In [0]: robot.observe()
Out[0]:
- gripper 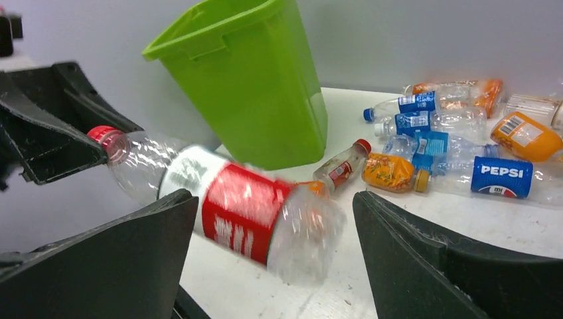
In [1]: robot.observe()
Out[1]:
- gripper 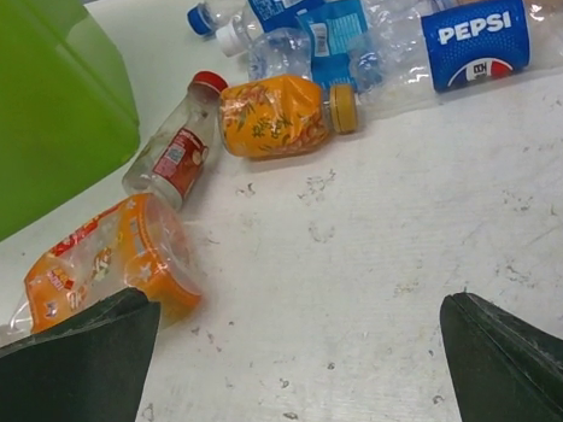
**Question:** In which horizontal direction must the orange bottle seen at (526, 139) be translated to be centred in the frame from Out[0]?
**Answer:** Left

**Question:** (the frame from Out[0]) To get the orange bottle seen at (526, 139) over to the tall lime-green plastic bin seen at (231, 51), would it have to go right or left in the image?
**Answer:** Left

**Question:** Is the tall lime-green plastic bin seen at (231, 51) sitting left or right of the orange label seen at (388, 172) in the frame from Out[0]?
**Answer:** Left

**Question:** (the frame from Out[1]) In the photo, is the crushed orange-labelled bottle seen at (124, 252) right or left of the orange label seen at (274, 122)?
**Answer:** Left

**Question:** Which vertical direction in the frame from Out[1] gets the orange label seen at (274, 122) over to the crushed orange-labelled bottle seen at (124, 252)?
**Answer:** Down

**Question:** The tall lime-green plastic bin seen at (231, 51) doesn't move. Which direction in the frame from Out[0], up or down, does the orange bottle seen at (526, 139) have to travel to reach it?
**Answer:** Up

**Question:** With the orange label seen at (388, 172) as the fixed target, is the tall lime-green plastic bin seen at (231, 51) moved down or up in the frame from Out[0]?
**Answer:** Down

